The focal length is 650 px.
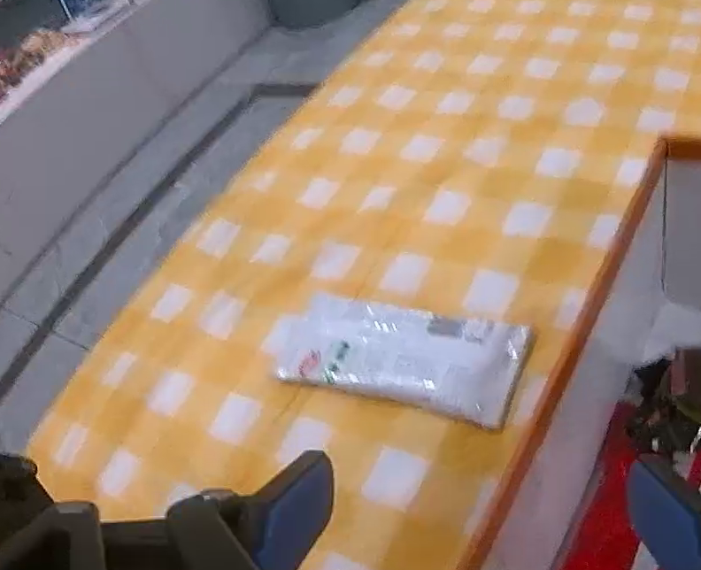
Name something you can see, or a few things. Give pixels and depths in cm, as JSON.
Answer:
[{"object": "low cabinet", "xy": [51, 85], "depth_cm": 129.6}, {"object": "white flat packet", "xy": [405, 359], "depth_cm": 35.1}]

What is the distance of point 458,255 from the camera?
40.8cm

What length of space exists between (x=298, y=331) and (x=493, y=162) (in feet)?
0.61

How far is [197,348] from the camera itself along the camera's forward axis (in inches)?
16.76

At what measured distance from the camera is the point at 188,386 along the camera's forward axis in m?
0.41

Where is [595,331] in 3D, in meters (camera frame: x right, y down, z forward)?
(0.086, 0.016, 0.222)

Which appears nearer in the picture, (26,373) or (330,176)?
(330,176)

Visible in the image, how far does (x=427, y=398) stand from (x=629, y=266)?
129 mm

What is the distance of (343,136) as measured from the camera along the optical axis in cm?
54.1

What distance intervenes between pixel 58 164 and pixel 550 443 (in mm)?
1398

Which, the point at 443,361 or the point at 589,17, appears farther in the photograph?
the point at 589,17

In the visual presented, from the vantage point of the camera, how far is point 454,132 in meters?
0.50

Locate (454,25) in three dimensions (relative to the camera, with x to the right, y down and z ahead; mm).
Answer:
(97, -263, 630)

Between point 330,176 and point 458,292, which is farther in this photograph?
point 330,176

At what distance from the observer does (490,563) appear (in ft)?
0.58

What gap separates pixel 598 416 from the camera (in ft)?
0.84

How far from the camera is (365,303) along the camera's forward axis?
39.3 centimetres

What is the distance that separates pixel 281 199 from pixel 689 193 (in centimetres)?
31.4
